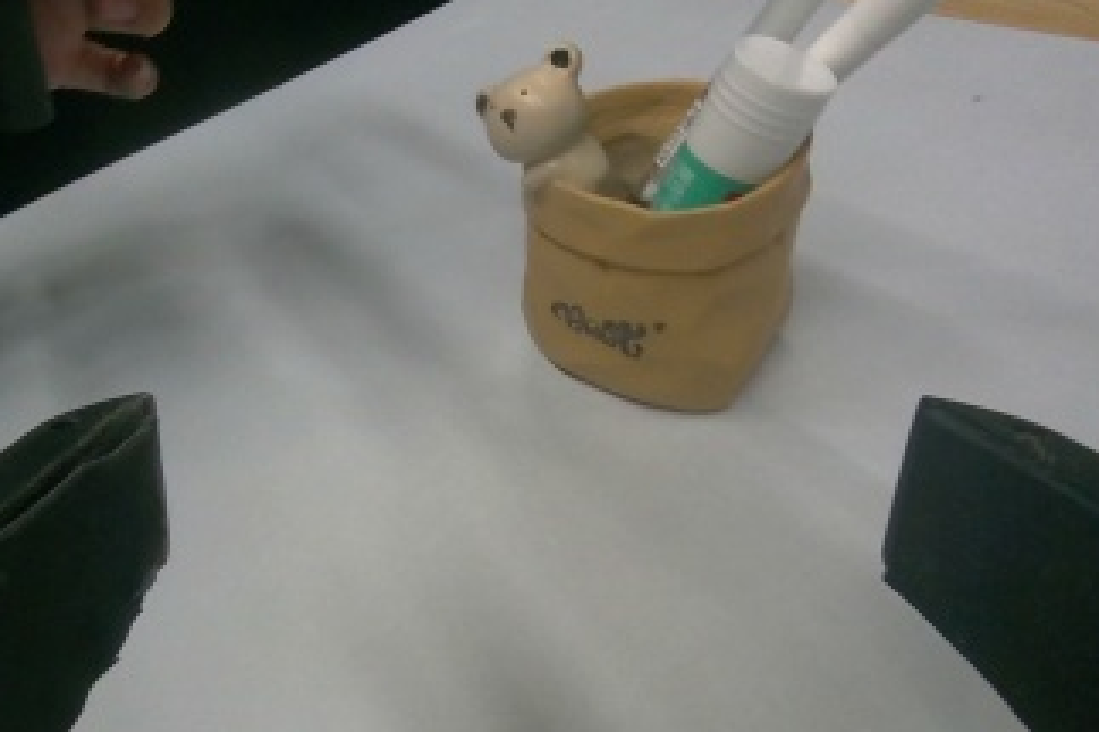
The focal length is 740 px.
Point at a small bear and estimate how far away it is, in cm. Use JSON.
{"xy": [532, 107], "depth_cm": 18.8}
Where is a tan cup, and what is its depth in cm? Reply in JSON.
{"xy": [658, 287], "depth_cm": 19.8}
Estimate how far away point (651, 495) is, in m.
0.215
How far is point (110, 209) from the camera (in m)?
0.433
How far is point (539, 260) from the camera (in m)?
0.224
